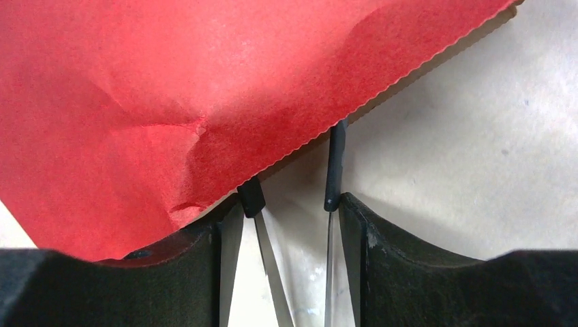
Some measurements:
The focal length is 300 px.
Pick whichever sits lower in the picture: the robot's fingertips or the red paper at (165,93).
The robot's fingertips.
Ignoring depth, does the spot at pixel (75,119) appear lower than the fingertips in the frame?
No.
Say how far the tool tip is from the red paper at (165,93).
Roughly 3.4 inches.
